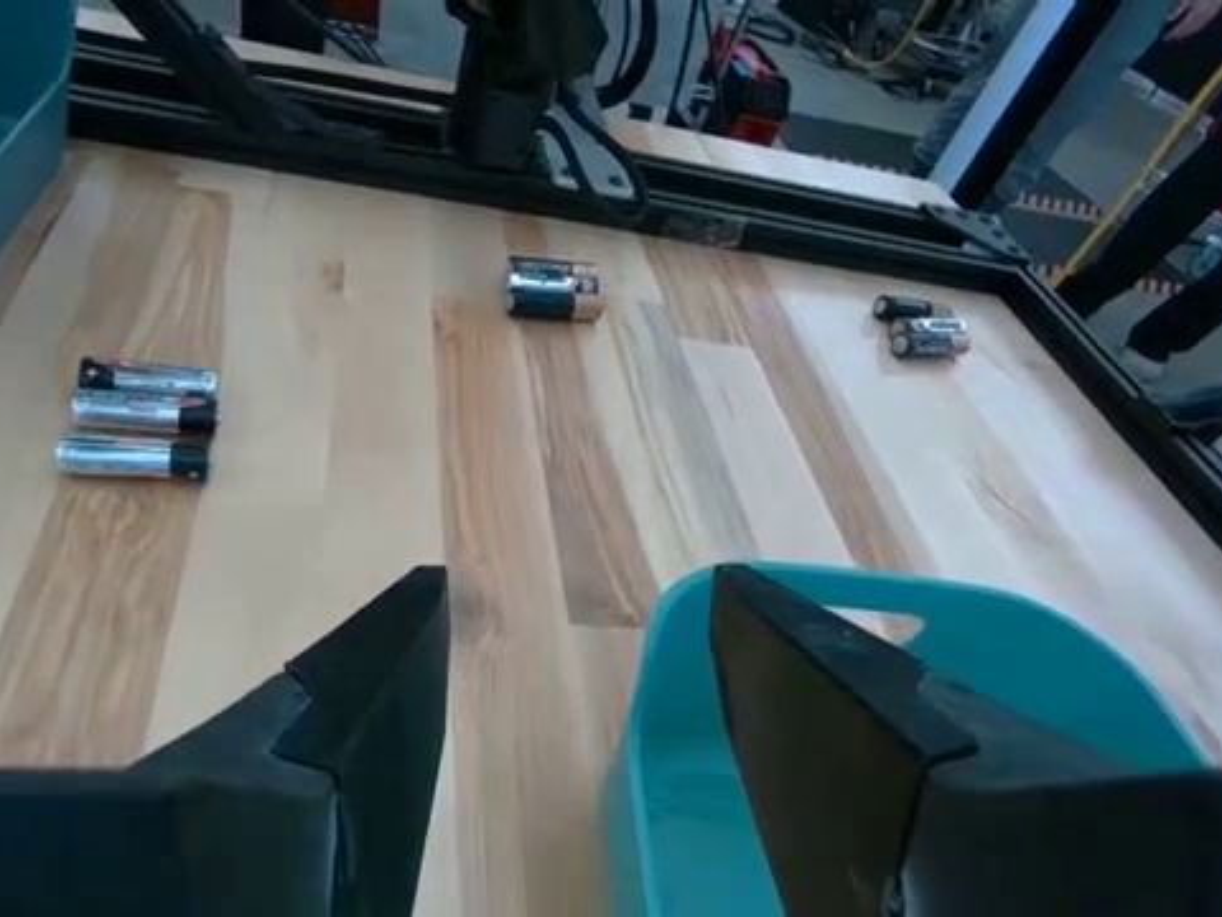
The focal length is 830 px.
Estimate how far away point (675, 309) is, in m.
0.458
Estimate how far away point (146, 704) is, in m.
0.236
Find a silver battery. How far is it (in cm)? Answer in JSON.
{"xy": [105, 373], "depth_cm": 30.5}
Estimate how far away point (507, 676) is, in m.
0.270
